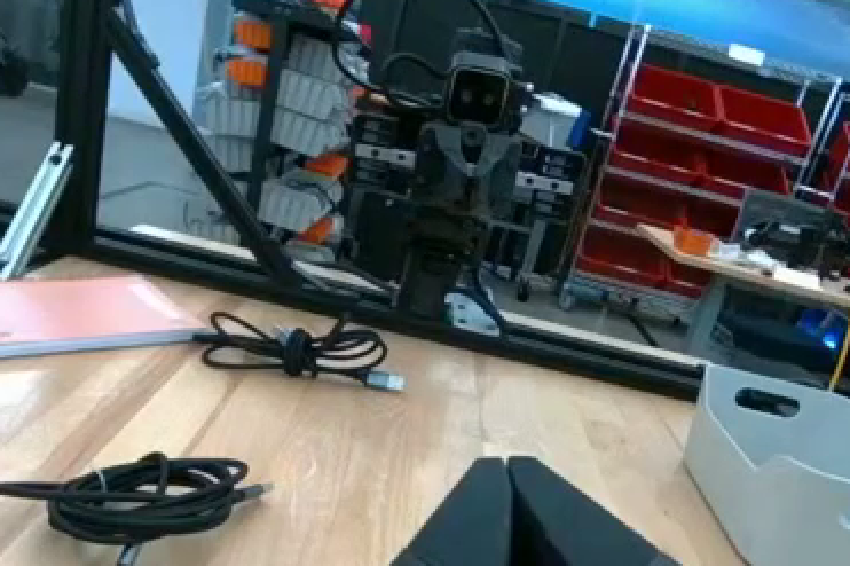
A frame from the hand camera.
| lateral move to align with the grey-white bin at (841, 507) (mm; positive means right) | 233 |
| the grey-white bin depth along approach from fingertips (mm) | 283 |
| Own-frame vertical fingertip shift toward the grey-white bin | down |
